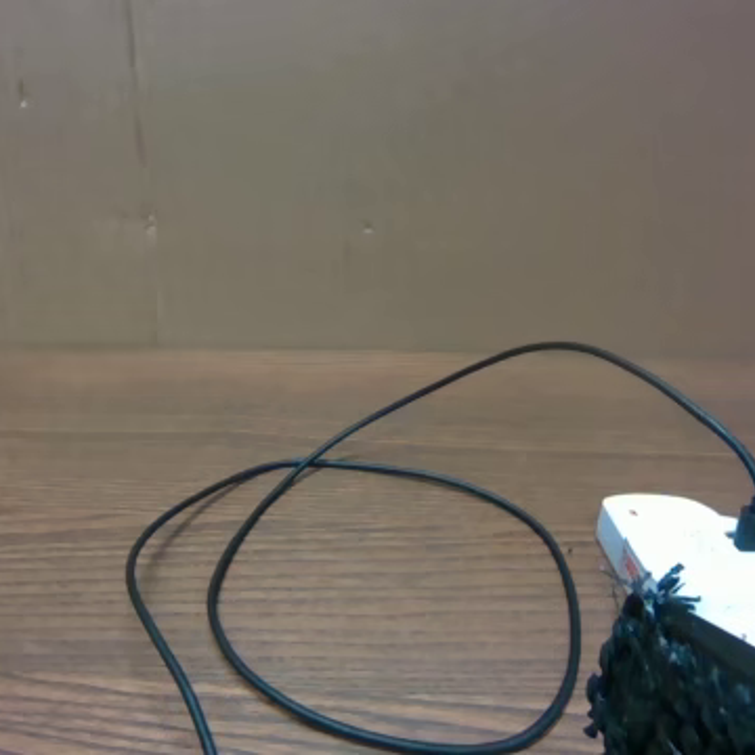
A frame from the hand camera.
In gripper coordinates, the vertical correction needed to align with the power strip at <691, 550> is 4.8 in down.
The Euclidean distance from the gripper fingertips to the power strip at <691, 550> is 10.7 in.
